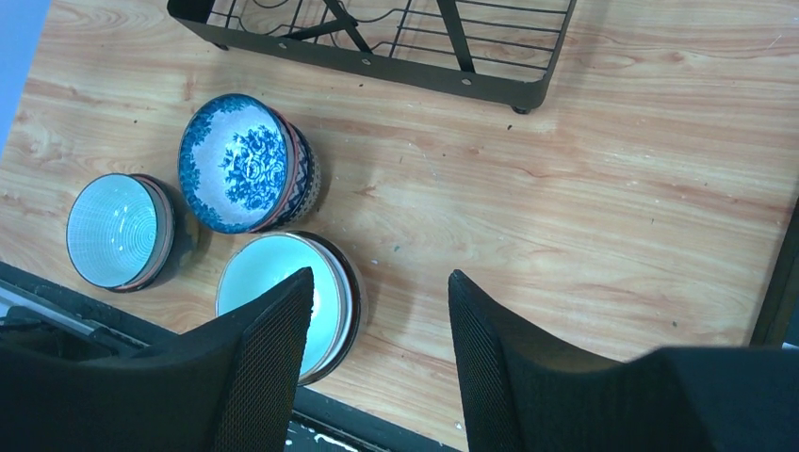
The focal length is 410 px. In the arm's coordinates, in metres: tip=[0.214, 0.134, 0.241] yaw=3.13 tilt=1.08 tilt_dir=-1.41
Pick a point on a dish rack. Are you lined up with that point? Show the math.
Dish rack: pixel (462, 47)
Where the gripper would land if lowered vertically: (469, 291)
Gap right in the picture ~ 0.015 m
Gap up in the picture ~ 0.173 m
Picture right, in the arm's axes = (cos(yaw), sin(yaw)) = (cos(3.13), sin(3.13)) = (-1.000, 0.012)
Picture up, in the arm's axes = (-sin(yaw), cos(yaw)) = (-0.012, -1.000)
Move = gap right * picture right + gap up * picture up = 0.015 * (-1.000, 0.012) + 0.173 * (-0.012, -1.000) = (-0.017, -0.173) m
Goal = tip + move = (0.214, 0.134) + (-0.017, -0.173) = (0.197, -0.039) m
Length of the move = sqrt((-0.017)**2 + (-0.173)**2) = 0.174 m
Lined up (within 0.02 m)? 0.174 >= 0.02, so no
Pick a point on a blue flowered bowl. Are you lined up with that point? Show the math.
Blue flowered bowl: pixel (236, 160)
Where the gripper would land if lowered vertically: (469, 291)
Gap right in the picture ~ -0.212 m
Gap up in the picture ~ 0.126 m
Picture right, in the arm's axes = (cos(yaw), sin(yaw)) = (cos(3.13), sin(3.13)) = (-1.000, 0.012)
Picture up, in the arm's axes = (-sin(yaw), cos(yaw)) = (-0.012, -1.000)
Move = gap right * picture right + gap up * picture up = -0.212 * (-1.000, 0.012) + 0.126 * (-0.012, -1.000) = (0.210, -0.129) m
Goal = tip + move = (0.214, 0.134) + (0.210, -0.129) = (0.424, 0.005) m
Length of the move = sqrt(0.210**2 + (-0.129)**2) = 0.246 m
Lined up (within 0.02 m)? 0.246 >= 0.02, so no
